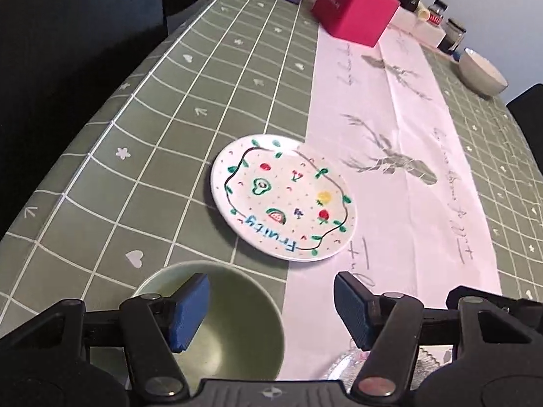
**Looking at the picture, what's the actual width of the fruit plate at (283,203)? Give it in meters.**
0.146 m

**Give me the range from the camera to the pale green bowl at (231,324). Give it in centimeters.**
23.6 cm

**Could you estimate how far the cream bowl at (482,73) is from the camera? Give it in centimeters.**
74.4 cm

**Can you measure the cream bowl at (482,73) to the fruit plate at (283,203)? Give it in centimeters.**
71.3 cm

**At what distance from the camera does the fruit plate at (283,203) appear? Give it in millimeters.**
340 mm

